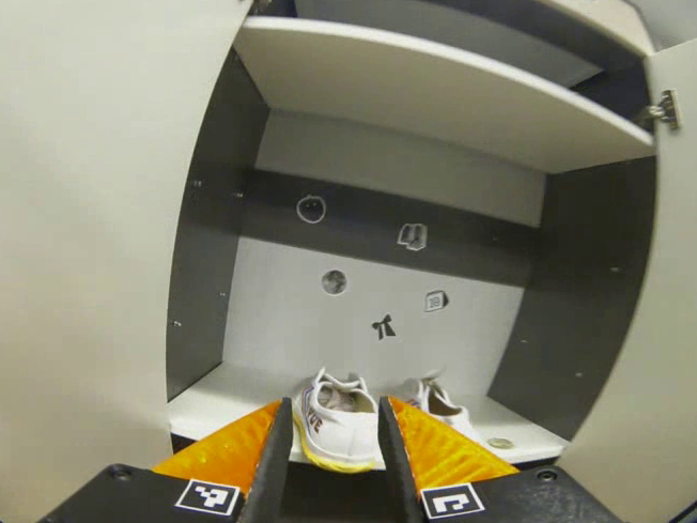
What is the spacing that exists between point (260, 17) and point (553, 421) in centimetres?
65.2

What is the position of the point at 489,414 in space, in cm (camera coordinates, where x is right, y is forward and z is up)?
(22.0, 45.6, -27.4)

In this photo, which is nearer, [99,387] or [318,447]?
[99,387]

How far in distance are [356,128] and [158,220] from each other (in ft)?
1.192

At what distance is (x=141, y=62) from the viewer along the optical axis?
15.4 cm

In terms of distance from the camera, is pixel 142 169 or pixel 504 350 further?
pixel 504 350

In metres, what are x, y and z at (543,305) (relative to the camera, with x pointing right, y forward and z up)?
(0.306, 0.471, -0.080)

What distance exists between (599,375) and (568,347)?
0.083 m

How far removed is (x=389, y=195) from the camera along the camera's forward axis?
0.522 m

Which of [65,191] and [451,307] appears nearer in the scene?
[65,191]

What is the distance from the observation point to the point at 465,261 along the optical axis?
0.542 m

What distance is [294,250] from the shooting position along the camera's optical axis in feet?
1.751

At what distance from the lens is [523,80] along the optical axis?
276 millimetres

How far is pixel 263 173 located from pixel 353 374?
414 millimetres

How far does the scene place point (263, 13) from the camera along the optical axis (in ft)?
0.910

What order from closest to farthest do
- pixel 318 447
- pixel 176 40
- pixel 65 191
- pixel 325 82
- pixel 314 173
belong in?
pixel 65 191
pixel 176 40
pixel 318 447
pixel 325 82
pixel 314 173

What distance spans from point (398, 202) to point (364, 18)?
358 mm

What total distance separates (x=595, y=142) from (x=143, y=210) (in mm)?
509

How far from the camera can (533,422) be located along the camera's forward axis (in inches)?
15.27

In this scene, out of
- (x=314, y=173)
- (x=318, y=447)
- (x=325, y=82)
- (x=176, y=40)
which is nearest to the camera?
(x=176, y=40)

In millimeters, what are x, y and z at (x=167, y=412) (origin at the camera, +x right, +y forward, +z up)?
(-201, 307, -192)

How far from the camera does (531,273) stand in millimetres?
522

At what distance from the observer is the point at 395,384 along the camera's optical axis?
583 mm
